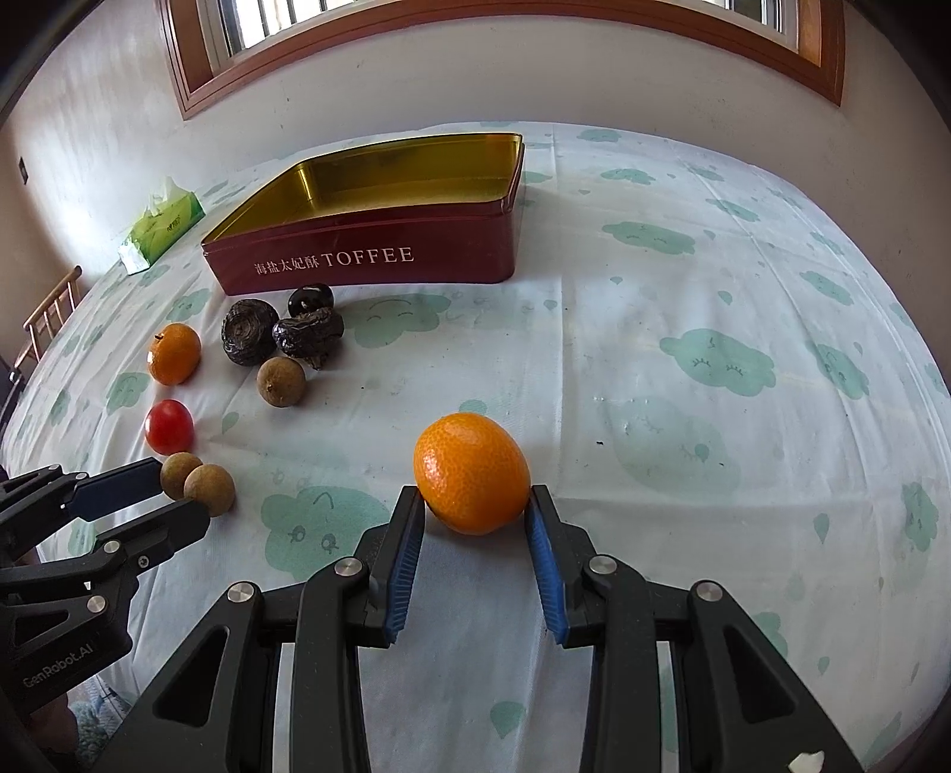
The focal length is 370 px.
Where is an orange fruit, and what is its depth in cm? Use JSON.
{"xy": [470, 471], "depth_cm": 10.3}
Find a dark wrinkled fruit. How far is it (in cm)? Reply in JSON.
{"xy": [249, 320], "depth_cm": 17.4}
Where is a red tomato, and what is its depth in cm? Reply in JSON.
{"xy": [170, 427], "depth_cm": 14.0}
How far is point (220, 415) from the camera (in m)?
0.165
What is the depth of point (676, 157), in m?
0.360
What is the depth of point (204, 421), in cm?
16.4
